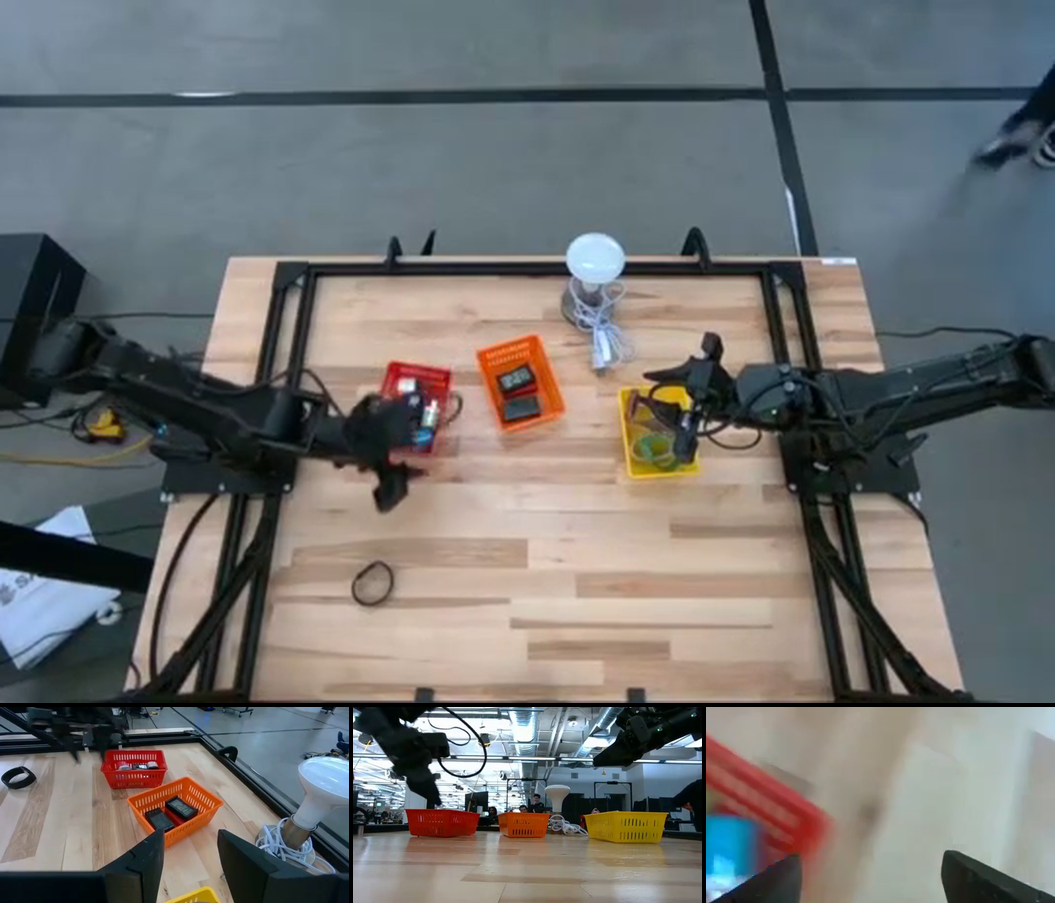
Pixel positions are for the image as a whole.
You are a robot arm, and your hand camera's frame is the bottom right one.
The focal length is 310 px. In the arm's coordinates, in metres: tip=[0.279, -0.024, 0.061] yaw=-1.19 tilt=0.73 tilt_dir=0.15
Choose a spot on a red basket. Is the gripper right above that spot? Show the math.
Red basket: at (758, 794)
Going straight down, the gripper lands at: (840, 891)
Error right in the picture ≈ -0.045 m
Error up in the picture ≈ 0.034 m
Picture right, in the arm's axes = (cos(yaw), sin(yaw)) = (cos(-1.19), sin(-1.19)) = (0.372, -0.928)
Picture up, in the arm's axes = (-sin(yaw), cos(yaw)) = (0.928, 0.372)
Move = error right × picture right + error up × picture up = -0.045 × (0.372, -0.928) + 0.034 × (0.928, 0.372) = (0.015, 0.054) m
Goal = tip + move = (0.279, -0.024) + (0.015, 0.054) = (0.294, 0.030) m
Length of the move = √(0.015² + 0.054²) = 0.056 m
Lined up (within 0.02 m)? 0.056 ≥ 0.02, so no
